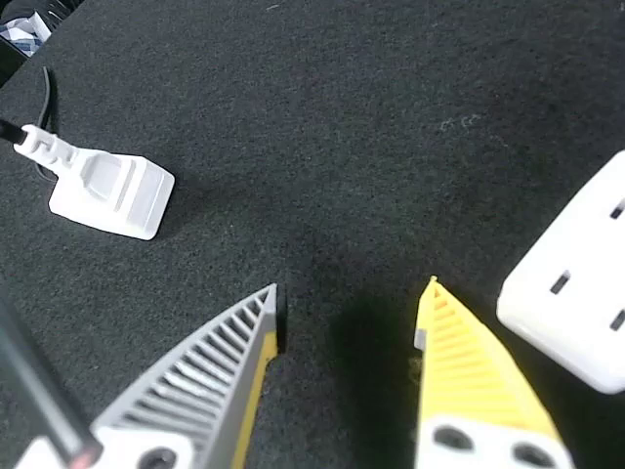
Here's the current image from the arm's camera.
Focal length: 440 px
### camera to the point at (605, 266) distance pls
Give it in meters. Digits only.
0.098

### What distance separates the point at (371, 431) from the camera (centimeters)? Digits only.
12.0

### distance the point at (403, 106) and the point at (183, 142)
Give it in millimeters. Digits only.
96

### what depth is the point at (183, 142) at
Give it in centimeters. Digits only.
19.6

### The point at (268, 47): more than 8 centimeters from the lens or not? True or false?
True

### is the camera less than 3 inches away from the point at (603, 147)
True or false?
False

